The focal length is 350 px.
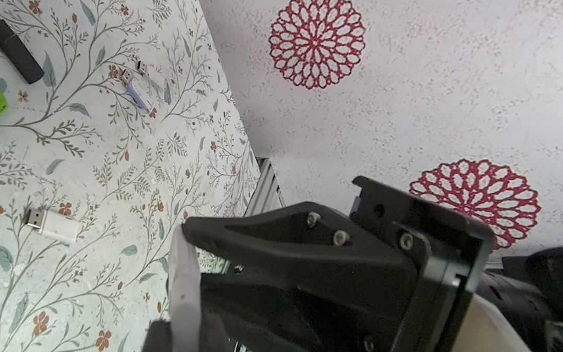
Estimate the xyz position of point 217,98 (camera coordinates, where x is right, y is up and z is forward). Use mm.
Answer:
(-117, 129, 606)

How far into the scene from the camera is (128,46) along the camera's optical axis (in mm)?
386

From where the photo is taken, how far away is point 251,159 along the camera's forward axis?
2.348 ft

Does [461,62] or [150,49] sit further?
[461,62]

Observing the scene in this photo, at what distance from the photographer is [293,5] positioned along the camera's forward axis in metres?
0.656

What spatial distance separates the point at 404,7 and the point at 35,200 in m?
0.629

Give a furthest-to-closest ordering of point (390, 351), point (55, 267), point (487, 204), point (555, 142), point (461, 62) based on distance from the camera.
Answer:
point (487, 204), point (555, 142), point (461, 62), point (55, 267), point (390, 351)

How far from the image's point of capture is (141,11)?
0.419 m

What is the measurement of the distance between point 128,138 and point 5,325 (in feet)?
0.670

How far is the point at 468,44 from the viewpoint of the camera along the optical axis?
2.157 ft

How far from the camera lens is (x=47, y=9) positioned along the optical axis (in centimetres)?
27.5

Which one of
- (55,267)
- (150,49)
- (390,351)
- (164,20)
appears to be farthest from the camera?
(164,20)

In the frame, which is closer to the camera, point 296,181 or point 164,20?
point 164,20

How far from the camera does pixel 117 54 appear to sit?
1.193ft

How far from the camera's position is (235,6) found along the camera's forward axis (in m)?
0.667

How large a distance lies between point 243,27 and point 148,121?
0.367 metres

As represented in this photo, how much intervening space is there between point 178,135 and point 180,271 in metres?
0.387

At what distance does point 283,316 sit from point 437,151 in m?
0.690

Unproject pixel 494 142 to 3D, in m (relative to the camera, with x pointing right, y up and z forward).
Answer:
(0.366, 0.063, 0.739)

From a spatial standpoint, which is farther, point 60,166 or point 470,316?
point 60,166

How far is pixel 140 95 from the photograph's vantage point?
388mm

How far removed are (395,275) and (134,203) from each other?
302 mm

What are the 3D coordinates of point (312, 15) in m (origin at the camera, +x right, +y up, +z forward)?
(0.053, 0.282, 0.661)
